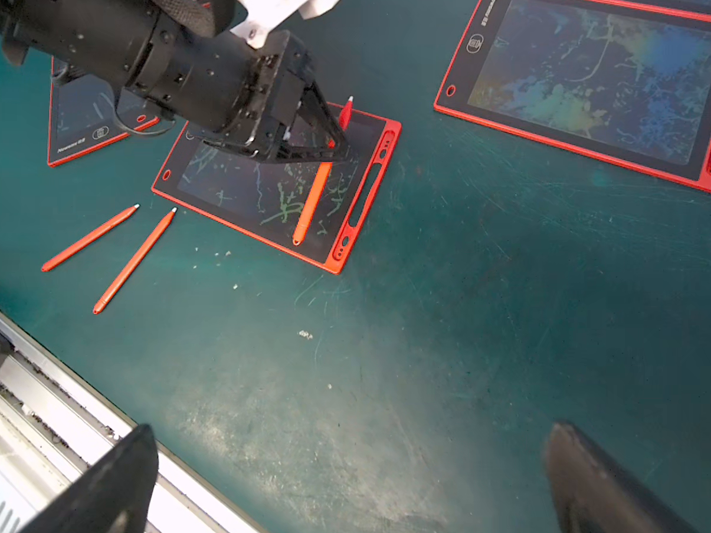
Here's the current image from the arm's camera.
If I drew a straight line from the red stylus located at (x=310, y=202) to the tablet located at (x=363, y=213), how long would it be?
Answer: roughly 2.0 inches
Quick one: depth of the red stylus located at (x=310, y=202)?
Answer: Maybe 14.3 inches.
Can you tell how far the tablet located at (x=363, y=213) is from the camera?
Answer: About 13.8 inches.
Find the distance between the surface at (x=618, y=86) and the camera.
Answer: I'd say 13.2 inches.
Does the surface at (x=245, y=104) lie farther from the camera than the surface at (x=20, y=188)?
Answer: No
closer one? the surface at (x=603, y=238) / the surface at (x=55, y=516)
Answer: The surface at (x=55, y=516) sits closer.
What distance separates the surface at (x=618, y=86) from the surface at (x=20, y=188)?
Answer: ~24.6 inches
